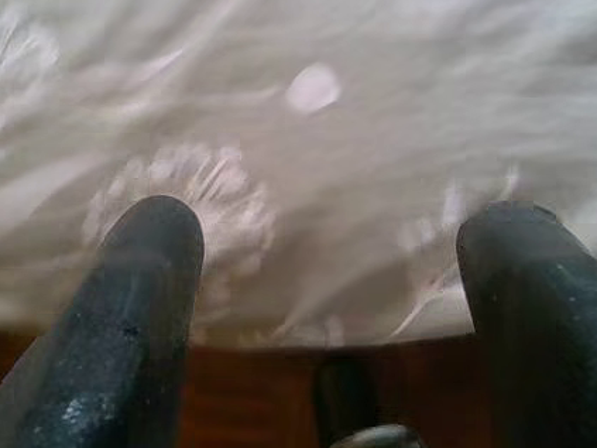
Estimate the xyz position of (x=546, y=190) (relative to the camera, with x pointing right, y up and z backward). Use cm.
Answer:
(9.5, 1.3, -21.7)

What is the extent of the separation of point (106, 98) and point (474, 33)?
149mm

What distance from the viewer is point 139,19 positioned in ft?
0.743

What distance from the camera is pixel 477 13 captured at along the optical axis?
0.217m

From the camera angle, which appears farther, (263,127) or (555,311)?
(263,127)

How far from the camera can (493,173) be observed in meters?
0.217

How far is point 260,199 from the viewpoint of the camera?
0.734ft

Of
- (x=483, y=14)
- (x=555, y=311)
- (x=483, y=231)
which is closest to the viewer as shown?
(x=555, y=311)

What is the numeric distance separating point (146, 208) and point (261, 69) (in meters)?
0.140

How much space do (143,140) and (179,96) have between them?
23mm

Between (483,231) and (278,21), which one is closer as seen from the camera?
(483,231)

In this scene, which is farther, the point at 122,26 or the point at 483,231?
the point at 122,26

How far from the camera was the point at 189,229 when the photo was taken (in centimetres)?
9.6

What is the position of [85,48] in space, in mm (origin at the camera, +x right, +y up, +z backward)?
(-88, 72, -227)

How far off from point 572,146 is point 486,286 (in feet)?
0.491

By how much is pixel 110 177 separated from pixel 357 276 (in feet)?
0.355

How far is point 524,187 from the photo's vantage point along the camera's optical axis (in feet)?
0.713

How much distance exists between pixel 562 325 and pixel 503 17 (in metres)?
0.181

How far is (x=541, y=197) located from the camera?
217 millimetres

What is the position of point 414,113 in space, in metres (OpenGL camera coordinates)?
(0.045, 0.043, -0.218)

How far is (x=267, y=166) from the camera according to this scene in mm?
223

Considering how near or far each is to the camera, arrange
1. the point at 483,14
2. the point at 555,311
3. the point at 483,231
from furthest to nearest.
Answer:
1. the point at 483,14
2. the point at 483,231
3. the point at 555,311

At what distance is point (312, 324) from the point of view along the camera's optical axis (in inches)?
9.73
